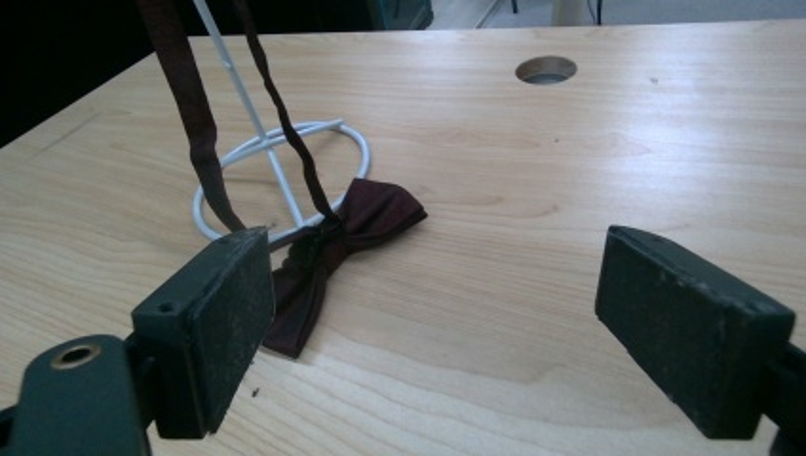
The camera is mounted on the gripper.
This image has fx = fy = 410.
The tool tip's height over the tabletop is 0.09 m.
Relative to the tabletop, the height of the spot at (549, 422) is 0.00 m.
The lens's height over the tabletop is 0.18 m.
